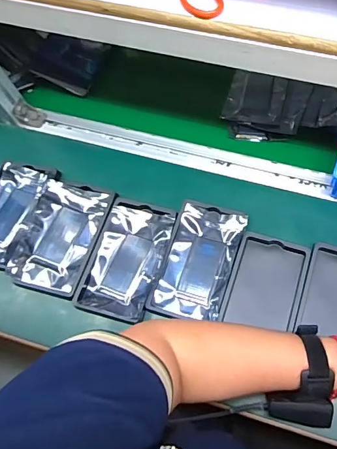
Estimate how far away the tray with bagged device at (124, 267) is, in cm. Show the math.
Edges: (146, 204), (104, 316)
Real size ≈ 15.9 cm
Apparent size = sqrt((146 - 104)^2 + (316 - 204)^2) = 120 px
Focal length ≈ 390 px
Distance = focal length * real size / apparent size = 390 * 15.9 / 120 = 51.7 cm
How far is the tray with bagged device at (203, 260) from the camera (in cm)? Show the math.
Edges: (215, 207), (180, 318)
Real size ≈ 15.6 cm
Apparent size = sqrt((215 - 180)^2 + (318 - 207)^2) = 116 px
Distance = focal length * real size / apparent size = 390 * 15.6 / 116 = 52.4 cm
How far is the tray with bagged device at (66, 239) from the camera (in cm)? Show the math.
Edges: (79, 185), (35, 290)
Real size ≈ 15.7 cm
Apparent size = sqrt((79 - 35)^2 + (290 - 185)^2) = 114 px
Distance = focal length * real size / apparent size = 390 * 15.7 / 114 = 53.7 cm
